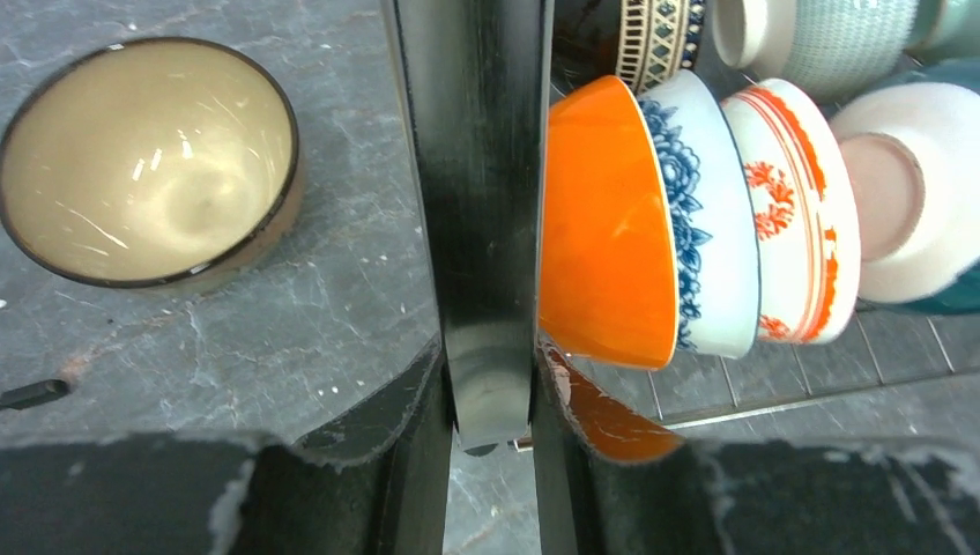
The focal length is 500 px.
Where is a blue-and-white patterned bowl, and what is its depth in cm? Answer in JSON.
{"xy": [712, 214], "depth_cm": 15.3}
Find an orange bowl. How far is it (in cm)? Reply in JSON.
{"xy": [631, 254], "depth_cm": 15.2}
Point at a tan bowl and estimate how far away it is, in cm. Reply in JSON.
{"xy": [151, 176], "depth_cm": 26.9}
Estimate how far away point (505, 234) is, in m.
0.09
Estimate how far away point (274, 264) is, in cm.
28.2
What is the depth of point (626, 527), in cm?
5.3
